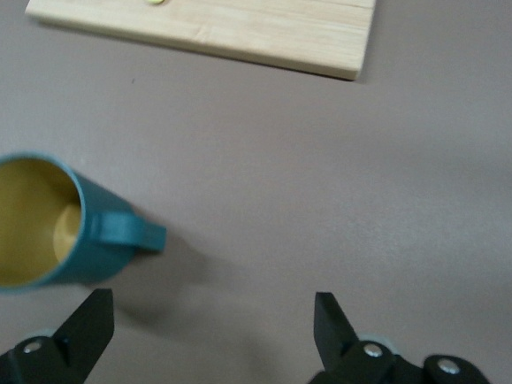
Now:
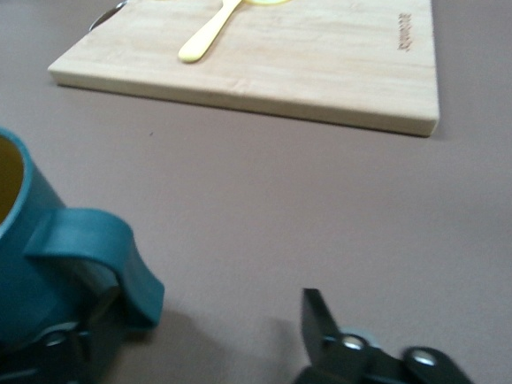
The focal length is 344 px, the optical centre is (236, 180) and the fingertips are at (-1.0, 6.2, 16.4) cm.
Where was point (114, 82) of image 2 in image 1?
[91, 27]
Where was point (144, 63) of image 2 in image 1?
[115, 3]
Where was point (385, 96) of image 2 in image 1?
[323, 44]
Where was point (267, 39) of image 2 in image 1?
out of view
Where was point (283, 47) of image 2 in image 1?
out of view
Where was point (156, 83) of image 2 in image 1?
[129, 30]
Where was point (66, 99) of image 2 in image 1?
[50, 43]
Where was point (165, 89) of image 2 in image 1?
[138, 36]
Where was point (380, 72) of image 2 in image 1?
[324, 14]
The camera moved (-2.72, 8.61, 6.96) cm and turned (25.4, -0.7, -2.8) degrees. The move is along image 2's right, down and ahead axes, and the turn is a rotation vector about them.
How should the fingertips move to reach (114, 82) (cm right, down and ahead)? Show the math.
Same point in image 1: (91, 27)
Lens distortion: small
Corrected for the turn = (91, 27) rotated by (-25.4, 0.7, 2.8) degrees = (112, 183)
Shift in y = 183 − 82 = 101 px
Pixels from centre = 183 − 180 = 3 px
Depth = (focal length × move down − pixels from centre × move ahead) ÷ shift = (344 × 8.61 − 3 × 6.96) ÷ 101 = (2961.84 − 20.88) ÷ 101 = 2940.96 ÷ 101 = 29.1 cm
Right of the camera = (x − centre x) × depth ÷ focal length = (114 − 236) × 29.1 ÷ 344 = -10.3 cm
Down from the camera = (y − centre y) × depth ÷ focal length = (82 − 180) × 29.1 ÷ 344 = -8.3 cm
From the fingertips = (right, down, depth) − fingertips = (-10.3, -8.3, 29.1) − (-1.0, 6.2, 16.4) = (-9.3, -14.5, 12.7) cm
Would closing now pinch that exact spot? no
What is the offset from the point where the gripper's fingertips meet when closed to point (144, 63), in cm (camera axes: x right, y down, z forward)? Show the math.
Same point in image 1: (115, 3)
Lens distortion: small
Corrected for the turn = (115, 3) rotated by (-25.4, 0.7, 2.8) degrees = (137, 165)
Shift in y = 165 − 63 = 102 px
Pixels from centre = 165 − 180 = -15 px
Depth = (focal length × move down − pixels from centre × move ahead) ÷ shift = (344 × 8.61 − (-15) × 6.96) ÷ 102 = (2961.84 − (-104.4)) ÷ 102 = 3066.24 ÷ 102 = 30.1 cm
Right of the camera = (x − centre x) × depth ÷ focal length = (144 − 236) × 30.1 ÷ 344 = -8.1 cm
Down from the camera = (y − centre y) × depth ÷ focal length = (63 − 180) × 30.1 ÷ 344 = -10.2 cm
From the fingertips = (right, down, depth) − fingertips = (-8.1, -10.2, 30.1) − (-1.0, 6.2, 16.4) = (-7.1, -16.4, 13.7) cm
Would closing now pinch that exact spot? no
